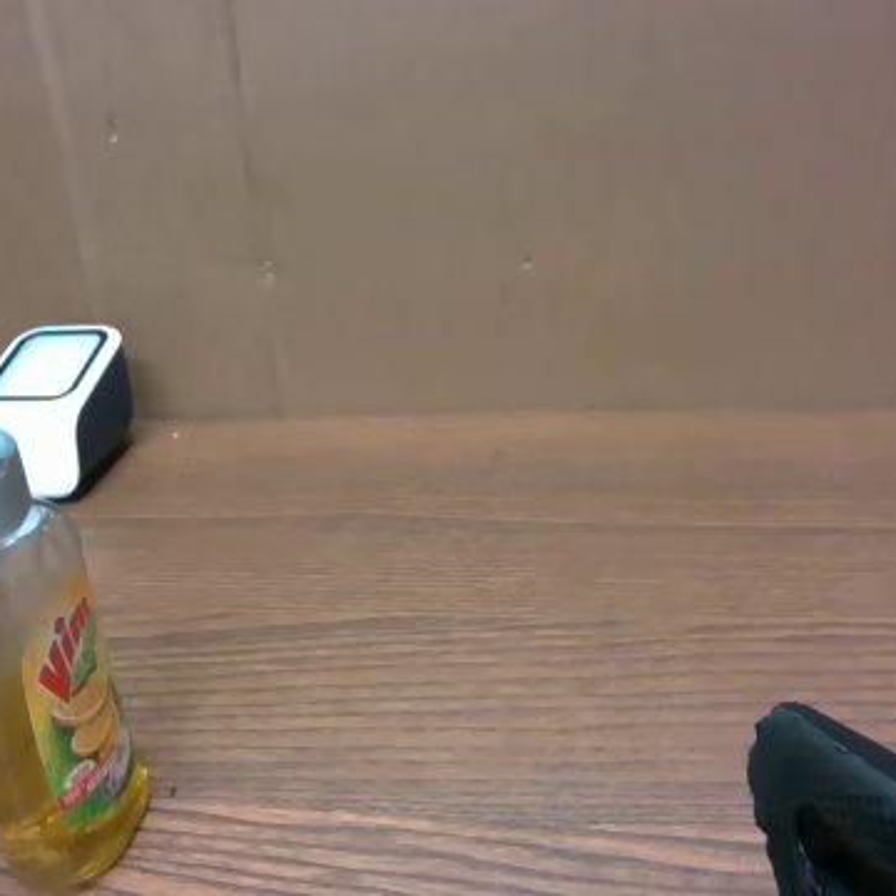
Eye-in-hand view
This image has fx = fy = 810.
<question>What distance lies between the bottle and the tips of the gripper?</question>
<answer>Straight-line range from the fingertips to the bottle: 18.8 centimetres.</answer>
